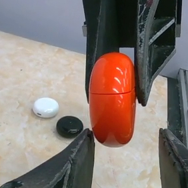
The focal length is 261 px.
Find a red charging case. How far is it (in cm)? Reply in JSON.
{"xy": [112, 100], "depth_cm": 11.5}
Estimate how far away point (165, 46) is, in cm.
19.3
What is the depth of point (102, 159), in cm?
45.0
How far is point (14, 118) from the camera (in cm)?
47.6
